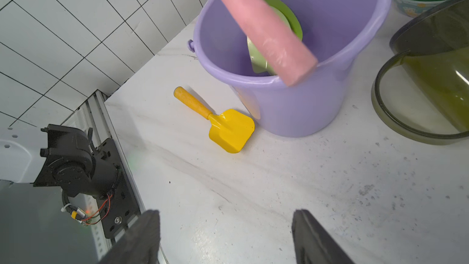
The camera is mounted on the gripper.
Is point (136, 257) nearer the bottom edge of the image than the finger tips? yes
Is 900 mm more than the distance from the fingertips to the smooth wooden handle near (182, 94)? yes
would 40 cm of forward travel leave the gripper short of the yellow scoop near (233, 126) no
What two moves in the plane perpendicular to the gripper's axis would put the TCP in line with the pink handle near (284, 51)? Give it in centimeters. 4.4 cm right / 5.0 cm up
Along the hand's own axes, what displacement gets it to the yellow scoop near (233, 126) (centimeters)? 1.1 cm right / 11.7 cm down / 25.8 cm forward
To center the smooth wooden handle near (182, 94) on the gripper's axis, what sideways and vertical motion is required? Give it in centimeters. 9.5 cm left / 9.1 cm down
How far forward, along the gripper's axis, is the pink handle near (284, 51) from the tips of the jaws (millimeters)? 97 mm
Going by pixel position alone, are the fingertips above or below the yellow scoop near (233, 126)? below
